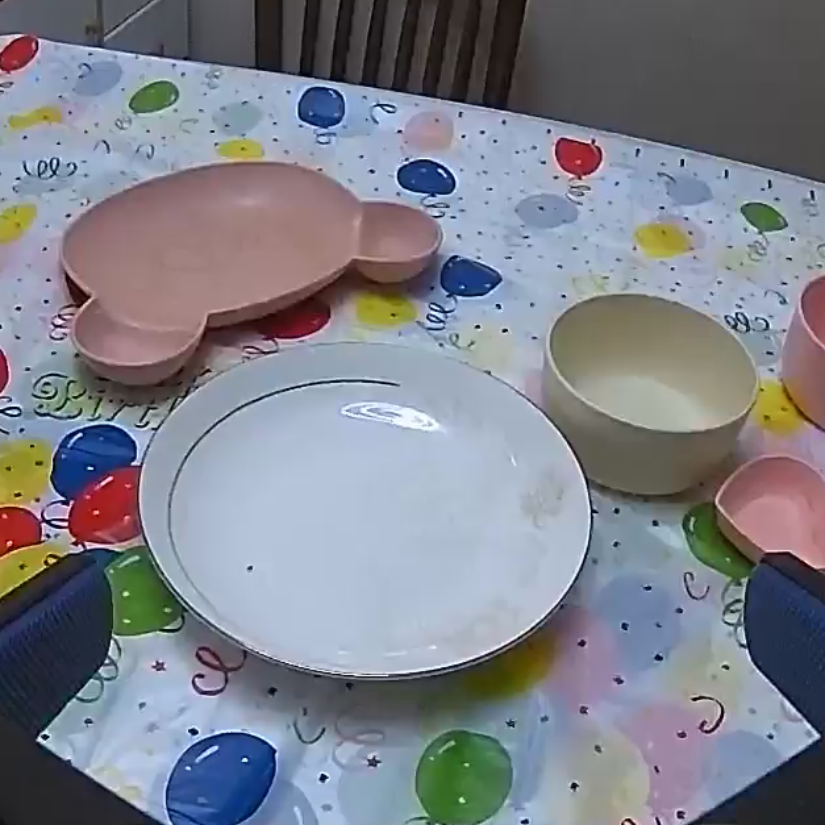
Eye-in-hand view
Teleop here, how wide is the large white plate at pixel (357, 509) so I can set the jaws?
a: 19.7cm b: 55.7cm c: 33.1cm
Answer: a
Which one's further back, the large white plate at pixel (357, 509) or the pink bear-shaped divided plate at pixel (180, 254)?
a: the pink bear-shaped divided plate b: the large white plate
Answer: a
If I drew a straight line from the pink bear-shaped divided plate at pixel (180, 254) to the large white plate at pixel (357, 509), how long would it be?
a: 23.6cm b: 48.2cm
Answer: a
